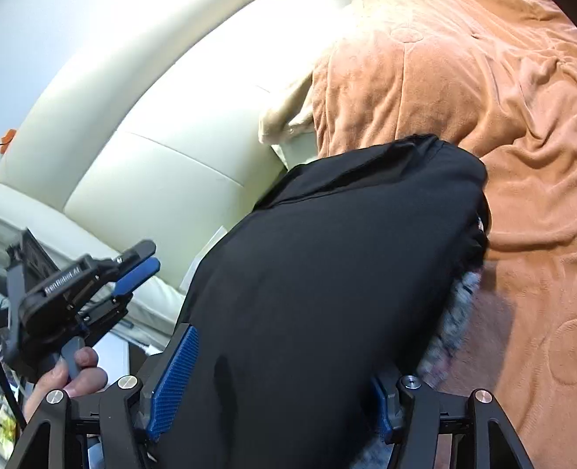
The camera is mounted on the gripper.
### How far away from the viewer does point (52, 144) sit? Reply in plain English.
The z-distance from the camera to point (52, 144) is 411 mm.

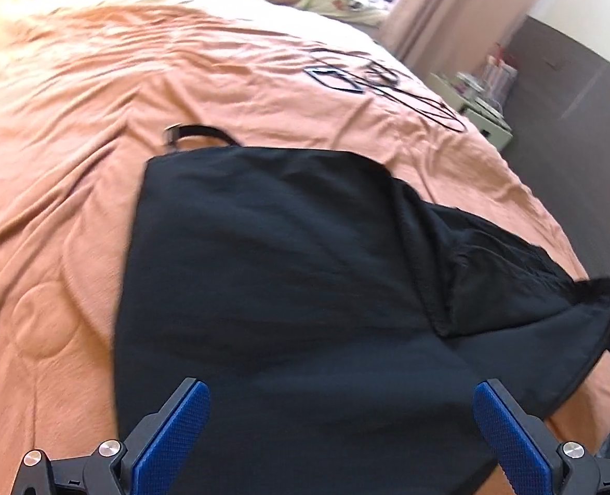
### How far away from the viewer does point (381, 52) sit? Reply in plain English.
The z-distance from the camera to point (381, 52) is 1059 mm.

